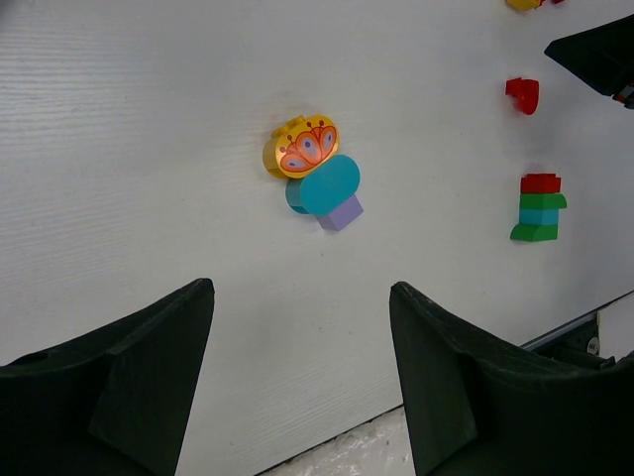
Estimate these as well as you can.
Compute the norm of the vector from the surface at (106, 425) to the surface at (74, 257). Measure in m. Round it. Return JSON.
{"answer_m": 0.25}
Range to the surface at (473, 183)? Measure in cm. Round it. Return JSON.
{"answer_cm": 45}
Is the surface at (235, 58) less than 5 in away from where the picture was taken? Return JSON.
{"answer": false}
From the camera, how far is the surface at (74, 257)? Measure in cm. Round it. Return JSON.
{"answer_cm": 28}
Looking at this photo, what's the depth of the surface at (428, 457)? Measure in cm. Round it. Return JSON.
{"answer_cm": 10}
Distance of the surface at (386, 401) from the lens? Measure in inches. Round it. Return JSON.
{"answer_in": 17}
